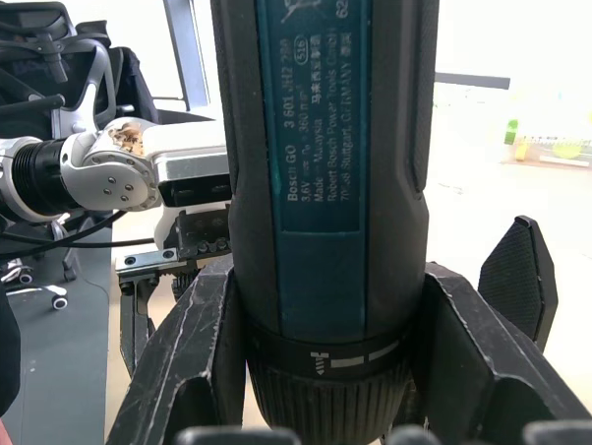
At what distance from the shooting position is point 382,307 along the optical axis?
0.067 m

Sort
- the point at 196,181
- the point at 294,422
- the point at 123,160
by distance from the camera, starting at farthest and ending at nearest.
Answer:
the point at 123,160 > the point at 196,181 > the point at 294,422

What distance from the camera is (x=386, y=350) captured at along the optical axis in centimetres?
7.2

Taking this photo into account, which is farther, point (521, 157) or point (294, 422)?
point (521, 157)

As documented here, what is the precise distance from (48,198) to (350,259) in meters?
0.274

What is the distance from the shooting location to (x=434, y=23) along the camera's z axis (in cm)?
5.9

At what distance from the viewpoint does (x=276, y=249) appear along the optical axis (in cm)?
6.5

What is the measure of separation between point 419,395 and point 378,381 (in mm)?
13

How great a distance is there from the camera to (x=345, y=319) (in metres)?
0.067

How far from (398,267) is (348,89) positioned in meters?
0.030

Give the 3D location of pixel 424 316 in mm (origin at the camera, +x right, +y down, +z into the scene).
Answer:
(25, 18, 75)

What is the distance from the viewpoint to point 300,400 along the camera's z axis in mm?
75

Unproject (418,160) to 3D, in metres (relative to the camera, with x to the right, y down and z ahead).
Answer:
(0.020, -0.010, 0.062)

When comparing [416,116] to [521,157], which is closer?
[416,116]

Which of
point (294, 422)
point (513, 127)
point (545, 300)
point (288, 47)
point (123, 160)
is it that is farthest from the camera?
point (513, 127)

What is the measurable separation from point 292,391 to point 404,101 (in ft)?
0.185

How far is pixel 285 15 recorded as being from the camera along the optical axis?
0.182 ft

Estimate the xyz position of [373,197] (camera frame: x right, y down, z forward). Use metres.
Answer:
(0.012, -0.004, 0.061)

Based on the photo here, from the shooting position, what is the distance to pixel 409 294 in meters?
0.070

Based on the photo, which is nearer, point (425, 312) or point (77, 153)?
point (425, 312)

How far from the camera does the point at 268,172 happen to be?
0.062 meters

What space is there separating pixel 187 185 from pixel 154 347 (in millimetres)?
104

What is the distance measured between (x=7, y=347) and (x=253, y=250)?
84.1 centimetres
